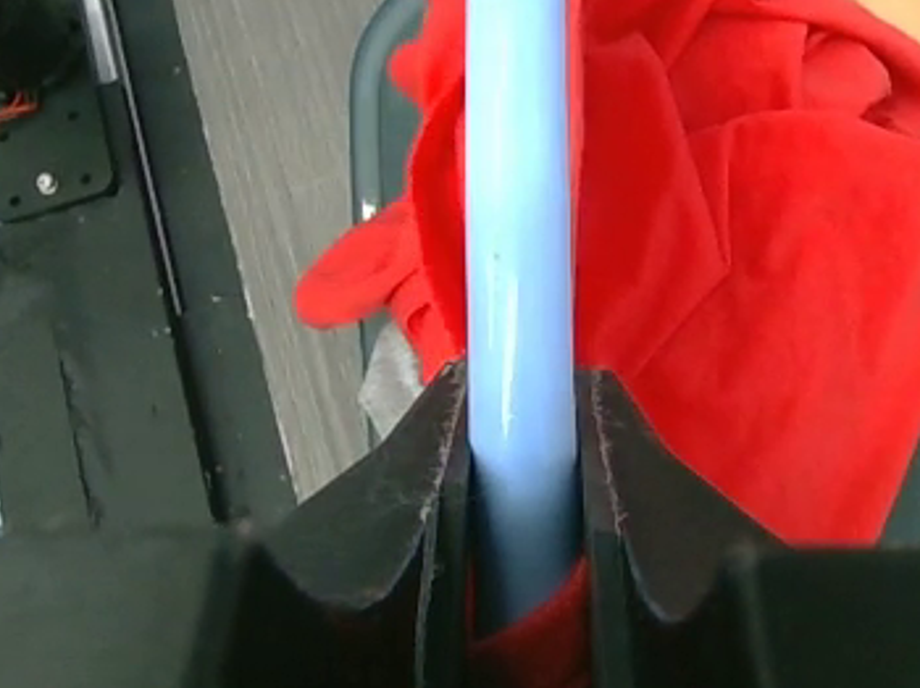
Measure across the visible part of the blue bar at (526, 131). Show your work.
Physical size ~ 1.1 cm
Edges: (465, 133), (568, 130)
Apparent size = sqrt((568 - 465)**2 + (133 - 130)**2) = 103 px
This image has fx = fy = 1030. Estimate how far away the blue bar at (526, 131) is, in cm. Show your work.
Depth = focal length * physical size / apparent size = 1030 * 1.1 / 103 = 11.0 cm
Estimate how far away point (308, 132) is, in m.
0.576
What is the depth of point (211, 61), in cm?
59.1
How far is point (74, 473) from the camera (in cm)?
52.0
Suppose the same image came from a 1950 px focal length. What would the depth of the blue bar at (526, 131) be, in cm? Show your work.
Depth = focal length * physical size / apparent size = 1950 * 1.1 / 103 = 20.8 cm
